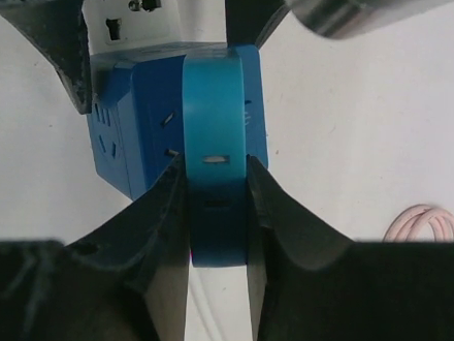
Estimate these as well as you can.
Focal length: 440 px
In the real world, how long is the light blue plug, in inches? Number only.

2.4

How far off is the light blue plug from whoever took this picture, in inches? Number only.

4.7

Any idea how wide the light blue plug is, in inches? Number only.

0.6

